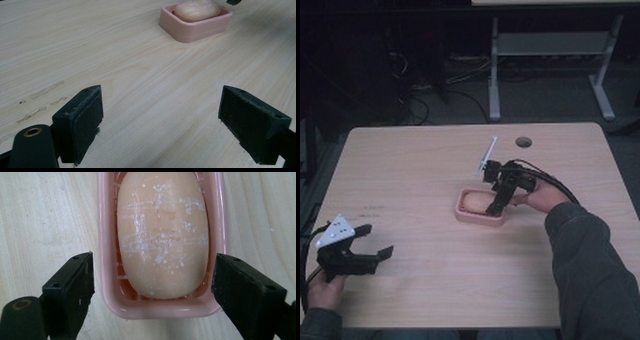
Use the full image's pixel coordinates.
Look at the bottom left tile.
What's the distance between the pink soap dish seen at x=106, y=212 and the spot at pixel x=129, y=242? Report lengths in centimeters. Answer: 2.7 cm
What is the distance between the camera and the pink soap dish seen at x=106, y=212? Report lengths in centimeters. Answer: 12.1 cm
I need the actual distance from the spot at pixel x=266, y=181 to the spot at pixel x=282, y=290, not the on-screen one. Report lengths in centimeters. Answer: 12.9 cm
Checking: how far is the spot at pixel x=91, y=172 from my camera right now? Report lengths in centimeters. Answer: 15.3 cm
